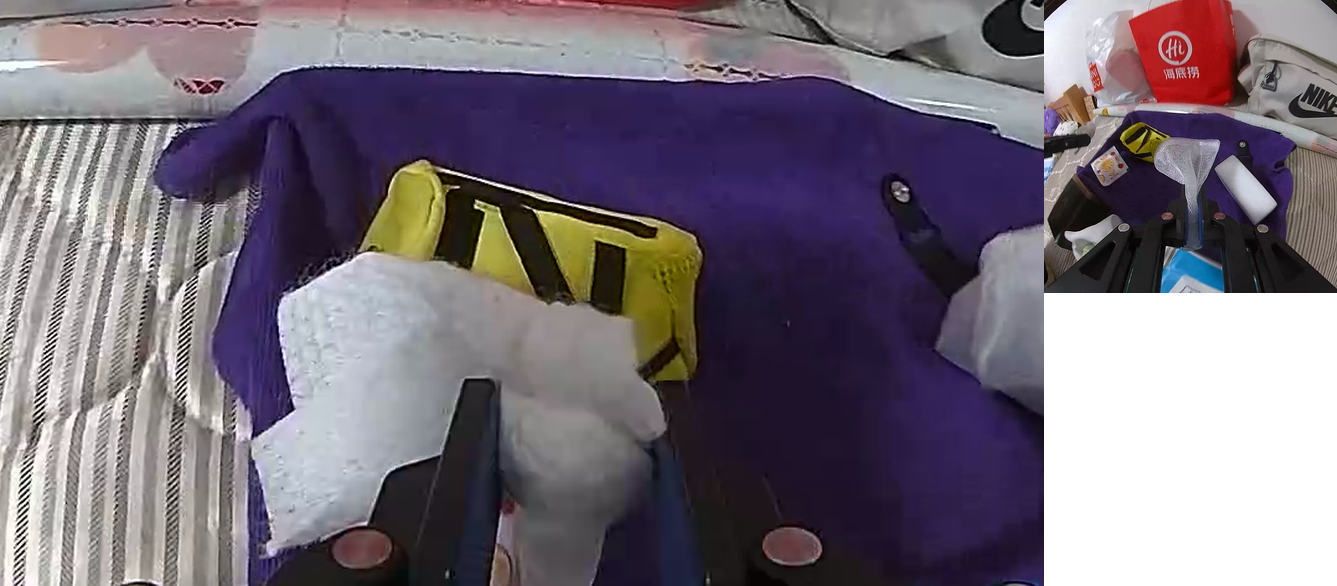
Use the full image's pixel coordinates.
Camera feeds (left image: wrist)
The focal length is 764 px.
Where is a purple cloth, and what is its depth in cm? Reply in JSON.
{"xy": [784, 219], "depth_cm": 29.9}
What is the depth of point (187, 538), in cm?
17.8
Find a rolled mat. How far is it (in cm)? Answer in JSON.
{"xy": [90, 69], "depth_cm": 22.5}
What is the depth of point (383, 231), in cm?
21.7
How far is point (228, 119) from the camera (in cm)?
22.0
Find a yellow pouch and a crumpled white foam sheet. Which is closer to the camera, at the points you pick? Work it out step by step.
Yellow pouch: pixel (548, 249), depth ≈ 24.0 cm
Crumpled white foam sheet: pixel (412, 354), depth ≈ 12.0 cm
Compare the depths: 12.0 < 24.0
Closer to the camera: crumpled white foam sheet
